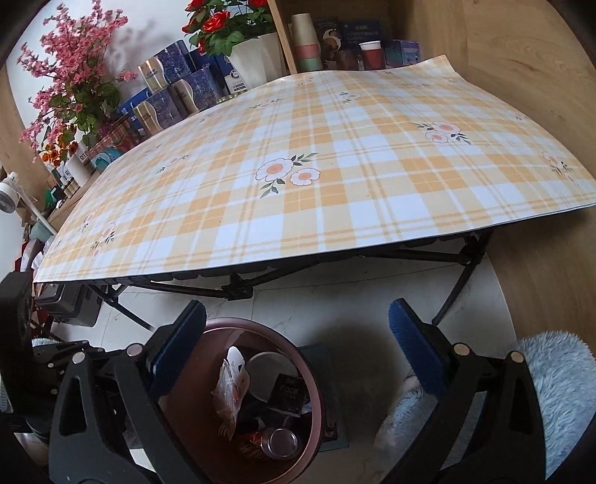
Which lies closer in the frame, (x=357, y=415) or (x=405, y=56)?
(x=357, y=415)

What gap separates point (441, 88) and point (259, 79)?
481 millimetres

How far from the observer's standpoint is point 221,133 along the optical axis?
0.35 m

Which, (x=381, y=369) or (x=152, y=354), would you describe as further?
(x=381, y=369)

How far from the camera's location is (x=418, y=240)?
0.432 ft

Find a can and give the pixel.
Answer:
(281, 439)

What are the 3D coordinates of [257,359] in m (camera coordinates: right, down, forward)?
(-0.064, 0.190, 0.322)

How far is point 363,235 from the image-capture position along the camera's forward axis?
142mm

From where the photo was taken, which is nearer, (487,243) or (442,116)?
(442,116)

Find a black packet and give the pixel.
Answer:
(289, 391)

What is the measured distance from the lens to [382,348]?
1.688ft

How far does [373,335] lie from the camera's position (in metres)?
0.54

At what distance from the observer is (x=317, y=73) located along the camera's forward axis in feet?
1.65

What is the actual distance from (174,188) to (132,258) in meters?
0.11

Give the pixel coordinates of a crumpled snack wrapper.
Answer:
(229, 387)

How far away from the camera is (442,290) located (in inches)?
21.90

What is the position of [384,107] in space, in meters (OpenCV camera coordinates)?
(0.123, -0.188, 0.273)

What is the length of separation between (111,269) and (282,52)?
26.93 inches

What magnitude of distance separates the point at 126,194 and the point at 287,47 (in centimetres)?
51.6

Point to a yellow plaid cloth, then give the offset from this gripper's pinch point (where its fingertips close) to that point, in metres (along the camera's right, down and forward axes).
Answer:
(317,168), offset (0.016, -0.101, 0.074)

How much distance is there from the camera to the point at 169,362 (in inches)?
2.65

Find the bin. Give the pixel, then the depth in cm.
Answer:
(311, 387), 21.4 cm
